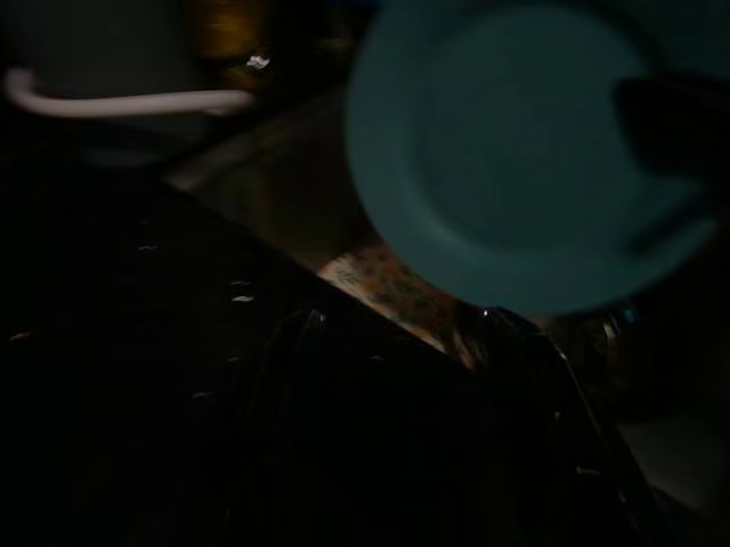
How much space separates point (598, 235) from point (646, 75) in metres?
0.08

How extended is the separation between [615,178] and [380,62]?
0.14m

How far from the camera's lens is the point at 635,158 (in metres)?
0.23

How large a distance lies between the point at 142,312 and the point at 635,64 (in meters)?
0.28

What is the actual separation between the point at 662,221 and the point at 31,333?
0.32m

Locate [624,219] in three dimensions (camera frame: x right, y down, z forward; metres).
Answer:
(0.133, -0.026, 0.240)

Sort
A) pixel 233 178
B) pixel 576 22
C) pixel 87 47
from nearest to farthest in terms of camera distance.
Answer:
pixel 576 22 < pixel 87 47 < pixel 233 178

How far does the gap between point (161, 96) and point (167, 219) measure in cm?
8.4

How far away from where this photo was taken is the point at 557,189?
9.70 inches

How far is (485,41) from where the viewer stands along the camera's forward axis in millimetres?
235

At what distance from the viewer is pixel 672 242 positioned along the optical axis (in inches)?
8.97

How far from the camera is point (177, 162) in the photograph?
1.183ft

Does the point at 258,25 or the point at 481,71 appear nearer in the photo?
the point at 481,71

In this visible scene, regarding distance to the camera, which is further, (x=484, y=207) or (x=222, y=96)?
(x=222, y=96)

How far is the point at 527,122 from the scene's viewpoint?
0.24 m

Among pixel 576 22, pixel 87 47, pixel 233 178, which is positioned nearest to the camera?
pixel 576 22

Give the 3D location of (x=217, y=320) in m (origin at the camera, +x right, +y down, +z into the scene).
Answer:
(-0.077, 0.027, 0.238)

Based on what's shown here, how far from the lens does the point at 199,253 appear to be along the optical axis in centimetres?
28.0

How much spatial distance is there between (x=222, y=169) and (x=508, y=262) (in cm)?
25.5

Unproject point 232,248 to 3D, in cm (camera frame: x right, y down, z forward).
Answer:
(-8.3, -1.2, 28.3)

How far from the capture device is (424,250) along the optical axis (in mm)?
272

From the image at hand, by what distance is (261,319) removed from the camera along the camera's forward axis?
0.24m

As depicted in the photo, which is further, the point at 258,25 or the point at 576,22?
the point at 258,25
